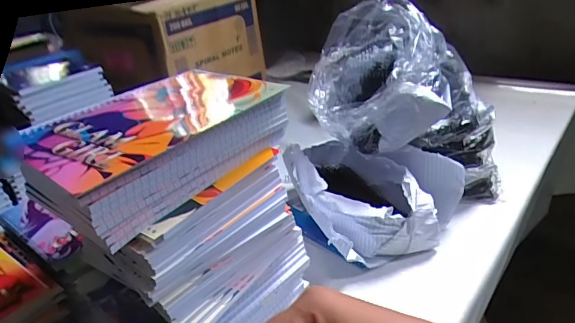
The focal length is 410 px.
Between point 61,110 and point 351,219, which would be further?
point 61,110

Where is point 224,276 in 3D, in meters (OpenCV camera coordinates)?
(-0.055, 0.101, 0.364)

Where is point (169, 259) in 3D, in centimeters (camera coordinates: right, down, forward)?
(-9.0, 7.5, 31.7)

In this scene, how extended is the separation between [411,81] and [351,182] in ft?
0.750

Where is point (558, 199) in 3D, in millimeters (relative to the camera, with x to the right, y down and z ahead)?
(738, 104, 1125)

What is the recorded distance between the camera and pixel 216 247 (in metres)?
0.350

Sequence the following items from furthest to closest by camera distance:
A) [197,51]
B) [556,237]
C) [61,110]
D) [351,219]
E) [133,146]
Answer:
[556,237]
[197,51]
[61,110]
[351,219]
[133,146]

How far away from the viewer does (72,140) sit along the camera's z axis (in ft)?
1.055

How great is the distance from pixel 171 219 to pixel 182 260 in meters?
0.039

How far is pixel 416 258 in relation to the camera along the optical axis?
54.9cm

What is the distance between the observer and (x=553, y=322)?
4.114 ft

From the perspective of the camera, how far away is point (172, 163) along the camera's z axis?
31.1cm

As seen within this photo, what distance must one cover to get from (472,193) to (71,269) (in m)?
0.554

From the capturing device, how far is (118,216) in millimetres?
288

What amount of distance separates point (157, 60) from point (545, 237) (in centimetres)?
116.3

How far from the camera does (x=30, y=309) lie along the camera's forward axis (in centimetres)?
41.5

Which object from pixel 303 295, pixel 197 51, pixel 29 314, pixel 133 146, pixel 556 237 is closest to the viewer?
pixel 303 295

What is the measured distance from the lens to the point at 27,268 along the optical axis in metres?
0.466

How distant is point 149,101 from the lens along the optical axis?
0.379m

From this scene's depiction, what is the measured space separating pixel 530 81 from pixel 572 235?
0.493 meters

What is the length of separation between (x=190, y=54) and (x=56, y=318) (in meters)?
0.703

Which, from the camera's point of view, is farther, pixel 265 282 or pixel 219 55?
pixel 219 55

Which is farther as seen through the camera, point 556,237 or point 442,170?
point 556,237
